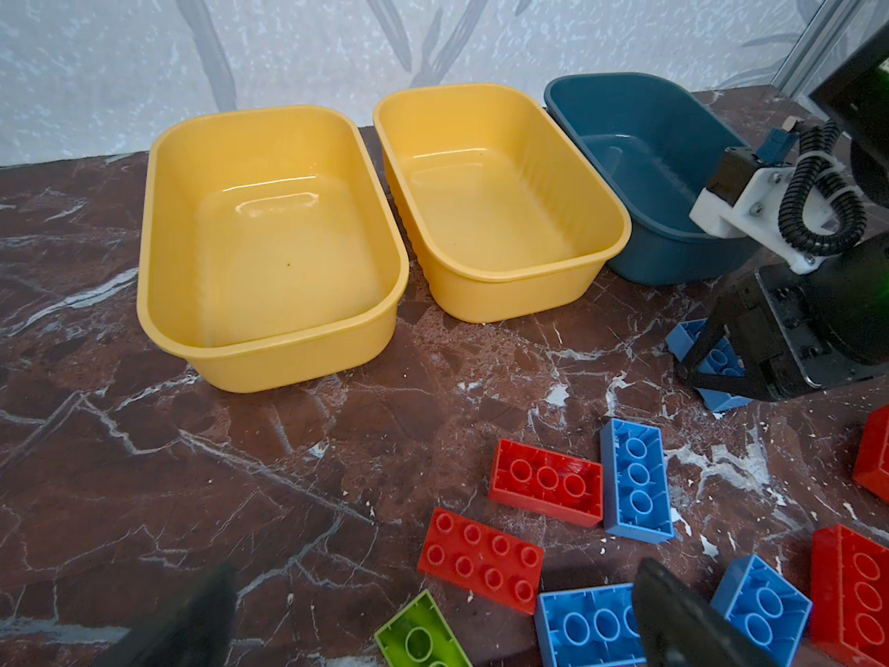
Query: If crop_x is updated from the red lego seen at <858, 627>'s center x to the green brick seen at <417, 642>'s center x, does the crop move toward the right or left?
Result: left
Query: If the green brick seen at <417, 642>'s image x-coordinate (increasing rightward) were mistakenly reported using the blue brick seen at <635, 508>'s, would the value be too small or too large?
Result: too large
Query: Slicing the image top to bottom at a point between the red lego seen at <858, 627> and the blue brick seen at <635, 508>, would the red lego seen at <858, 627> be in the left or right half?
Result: right
